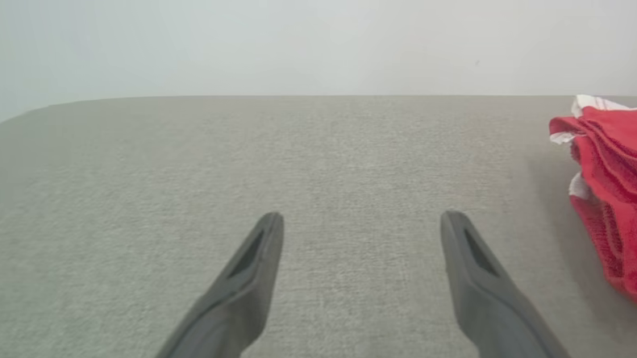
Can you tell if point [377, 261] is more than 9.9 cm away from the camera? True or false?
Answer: True.
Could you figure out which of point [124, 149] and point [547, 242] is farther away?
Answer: Point [124, 149].
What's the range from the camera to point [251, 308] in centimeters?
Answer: 8.1 cm.
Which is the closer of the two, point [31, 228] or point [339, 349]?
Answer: Point [339, 349].
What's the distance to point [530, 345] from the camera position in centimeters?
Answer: 6.4 cm.
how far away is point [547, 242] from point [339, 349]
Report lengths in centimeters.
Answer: 14.5 cm.
